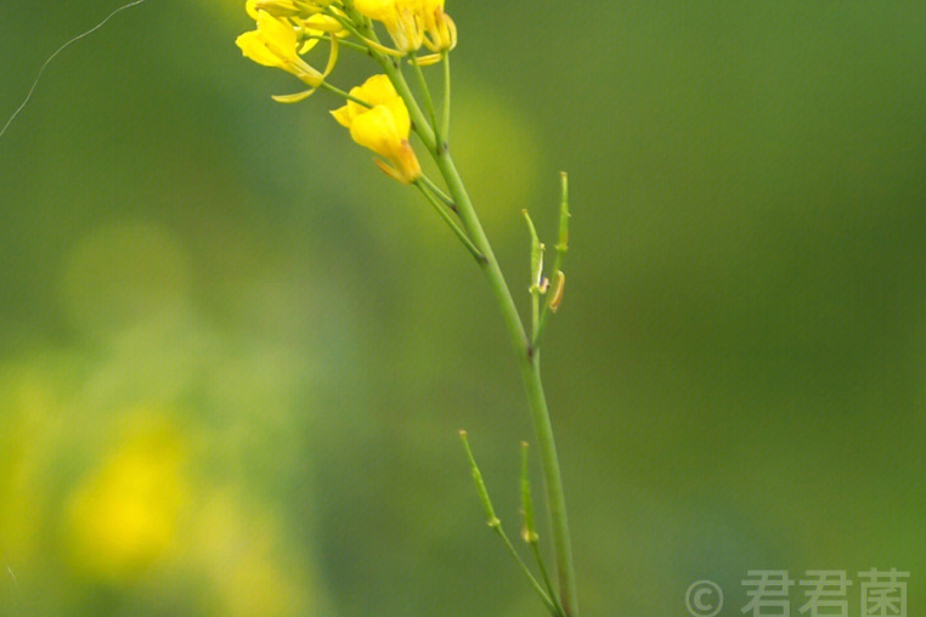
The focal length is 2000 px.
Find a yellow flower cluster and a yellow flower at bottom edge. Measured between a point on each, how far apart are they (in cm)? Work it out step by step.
Yellow flower cluster: at (350, 11), depth ~ 22.5 cm
Yellow flower at bottom edge: at (382, 126), depth ~ 22.0 cm
Offset across the image ~ 1.4 cm
Depth offset = 22.5 - 22.0 = 0.5 cm
Distance = sqrt(offset across the image**2 + depth offset**2) = sqrt(1.4**2 + 0.5**2) = 1.5 cm
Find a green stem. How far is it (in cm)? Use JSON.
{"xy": [554, 504], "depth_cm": 20.5}
